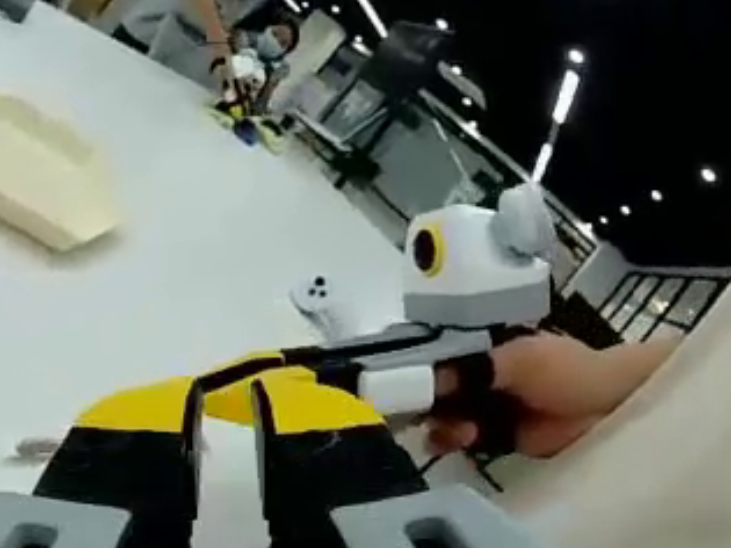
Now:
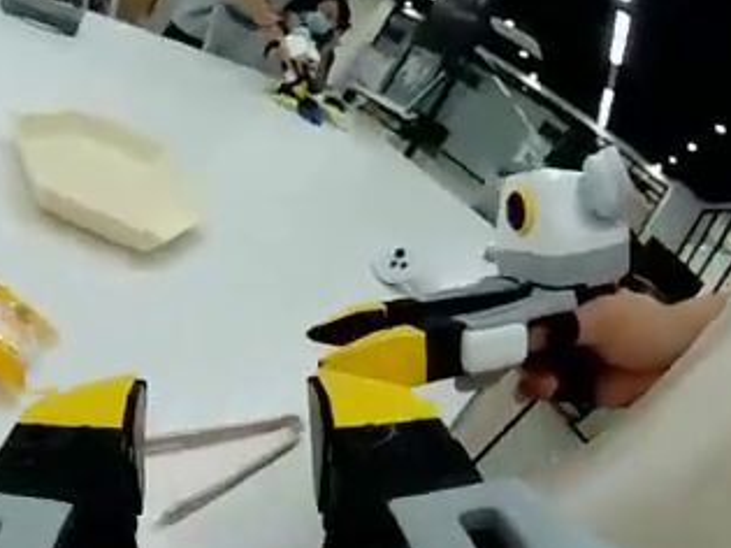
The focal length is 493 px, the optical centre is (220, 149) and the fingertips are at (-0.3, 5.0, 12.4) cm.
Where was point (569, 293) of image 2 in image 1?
[483, 333]
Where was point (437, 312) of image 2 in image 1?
[336, 356]
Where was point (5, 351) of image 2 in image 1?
out of view
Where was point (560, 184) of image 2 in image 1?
[473, 221]
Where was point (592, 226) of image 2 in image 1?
[509, 263]
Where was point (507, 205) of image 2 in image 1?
[414, 243]
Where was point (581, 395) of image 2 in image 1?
[499, 445]
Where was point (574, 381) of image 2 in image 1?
[492, 429]
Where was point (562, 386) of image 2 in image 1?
[481, 434]
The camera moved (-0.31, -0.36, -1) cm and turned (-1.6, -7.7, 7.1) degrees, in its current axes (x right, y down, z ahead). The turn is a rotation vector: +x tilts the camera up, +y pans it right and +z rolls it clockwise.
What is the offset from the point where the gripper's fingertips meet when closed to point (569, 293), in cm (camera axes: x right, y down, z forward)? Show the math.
Match in image 1: (483, 333)
Lens distortion: too large to triangulate
Depth ≈ 19.8 cm
Right of the camera ≈ 17.9 cm
Down from the camera ≈ 7.4 cm
Offset = (right, down, depth) - fingertips = (17.9, 7.4, 19.8) - (-0.3, 5.0, 12.4) = (18.2, 2.4, 7.4) cm
Between the fingers? no
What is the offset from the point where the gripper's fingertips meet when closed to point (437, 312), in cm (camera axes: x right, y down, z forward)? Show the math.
Match in image 1: (336, 356)
Lens distortion: too large to triangulate
Depth ≈ 25.5 cm
Right of the camera ≈ 12.6 cm
Down from the camera ≈ 9.4 cm
Offset = (right, down, depth) - fingertips = (12.6, 9.4, 25.5) - (-0.3, 5.0, 12.4) = (12.9, 4.4, 13.1) cm
Between the fingers? no
